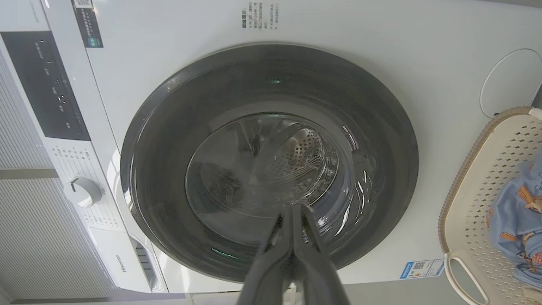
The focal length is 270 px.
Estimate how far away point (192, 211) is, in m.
0.462
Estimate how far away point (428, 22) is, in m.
0.337
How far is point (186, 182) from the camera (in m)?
0.431
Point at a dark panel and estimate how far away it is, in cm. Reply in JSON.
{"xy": [46, 87], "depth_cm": 34.4}
